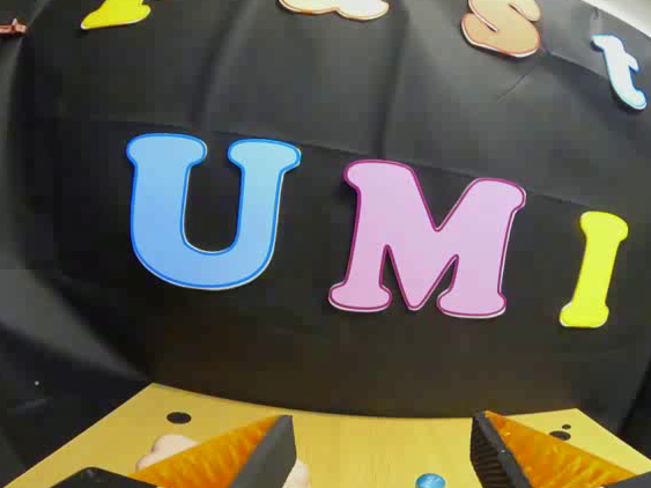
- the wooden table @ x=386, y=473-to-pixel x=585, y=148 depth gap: 13.6 centimetres
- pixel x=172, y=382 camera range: 72.9 centimetres
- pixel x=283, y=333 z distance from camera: 70.7 centimetres
